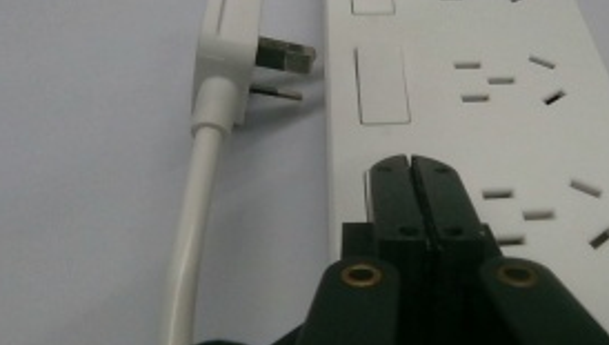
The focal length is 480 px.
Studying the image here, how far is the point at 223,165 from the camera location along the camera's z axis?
0.157 meters

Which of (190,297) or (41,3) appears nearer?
(190,297)

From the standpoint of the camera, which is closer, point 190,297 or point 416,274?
point 416,274

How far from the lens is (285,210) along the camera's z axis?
0.147 meters

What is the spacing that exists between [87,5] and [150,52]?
0.128 ft

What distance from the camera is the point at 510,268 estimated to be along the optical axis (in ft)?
0.229

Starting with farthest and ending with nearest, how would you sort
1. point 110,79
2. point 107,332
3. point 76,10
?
1. point 76,10
2. point 110,79
3. point 107,332

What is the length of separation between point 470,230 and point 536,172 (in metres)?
0.056

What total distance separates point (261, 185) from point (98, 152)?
0.055 metres

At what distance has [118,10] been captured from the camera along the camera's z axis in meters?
0.198

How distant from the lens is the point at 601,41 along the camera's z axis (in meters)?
0.175

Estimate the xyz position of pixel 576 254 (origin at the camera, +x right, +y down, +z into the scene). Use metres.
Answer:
(0.064, 0.019, 0.107)

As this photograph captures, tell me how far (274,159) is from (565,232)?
0.288ft

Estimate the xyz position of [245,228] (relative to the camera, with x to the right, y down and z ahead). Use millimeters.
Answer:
(-17, 16, 145)

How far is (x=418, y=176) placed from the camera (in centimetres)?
9.4

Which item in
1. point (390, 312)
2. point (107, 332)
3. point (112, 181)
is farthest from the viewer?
point (112, 181)

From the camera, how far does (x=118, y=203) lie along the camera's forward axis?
15.2 centimetres

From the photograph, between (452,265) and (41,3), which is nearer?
(452,265)

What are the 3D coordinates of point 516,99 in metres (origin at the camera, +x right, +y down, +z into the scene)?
(0.061, -0.021, 0.132)

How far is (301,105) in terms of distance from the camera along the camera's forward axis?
6.57 inches

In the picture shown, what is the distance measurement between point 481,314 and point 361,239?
0.082 feet

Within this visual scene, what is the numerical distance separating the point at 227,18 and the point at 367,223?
0.081 m

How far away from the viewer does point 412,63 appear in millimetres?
141
